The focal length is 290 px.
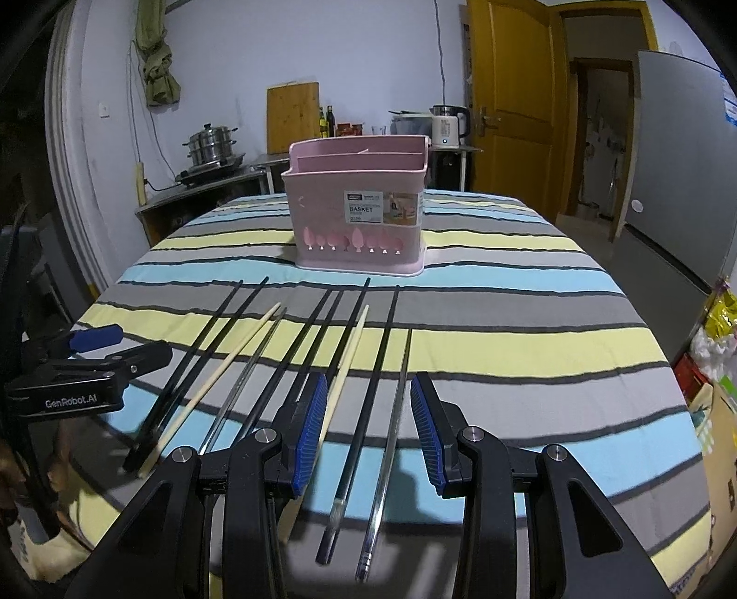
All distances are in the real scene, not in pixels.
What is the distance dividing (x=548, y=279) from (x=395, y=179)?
7.67 inches

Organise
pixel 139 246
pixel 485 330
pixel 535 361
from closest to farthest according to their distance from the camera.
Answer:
1. pixel 535 361
2. pixel 485 330
3. pixel 139 246

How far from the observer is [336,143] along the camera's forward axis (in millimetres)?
316

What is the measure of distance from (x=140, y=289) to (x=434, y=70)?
6.439 ft

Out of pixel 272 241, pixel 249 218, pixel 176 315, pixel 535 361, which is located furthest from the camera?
pixel 249 218

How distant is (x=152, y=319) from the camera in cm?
25.7

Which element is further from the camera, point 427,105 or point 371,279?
point 427,105

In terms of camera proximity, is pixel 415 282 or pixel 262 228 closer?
pixel 415 282

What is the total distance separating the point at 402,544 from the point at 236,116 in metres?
1.923

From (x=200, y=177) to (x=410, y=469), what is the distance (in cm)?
146.7

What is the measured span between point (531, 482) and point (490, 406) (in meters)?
0.111

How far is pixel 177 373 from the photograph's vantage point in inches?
7.67

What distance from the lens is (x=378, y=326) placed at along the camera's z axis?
23.3cm

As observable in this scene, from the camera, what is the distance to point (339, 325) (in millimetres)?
237

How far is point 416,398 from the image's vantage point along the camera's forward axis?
0.104 metres

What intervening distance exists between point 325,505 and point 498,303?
8.55 inches

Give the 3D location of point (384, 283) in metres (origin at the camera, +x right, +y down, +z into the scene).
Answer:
(0.016, -0.016, 0.285)

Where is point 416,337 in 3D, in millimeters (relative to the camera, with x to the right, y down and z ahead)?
(37, 30, 220)

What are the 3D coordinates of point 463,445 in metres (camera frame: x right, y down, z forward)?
(0.027, 0.042, 0.071)

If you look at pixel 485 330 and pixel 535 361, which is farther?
pixel 485 330

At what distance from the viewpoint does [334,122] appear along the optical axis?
1.487 m

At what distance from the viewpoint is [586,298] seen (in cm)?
23.6

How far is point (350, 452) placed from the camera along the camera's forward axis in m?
0.146
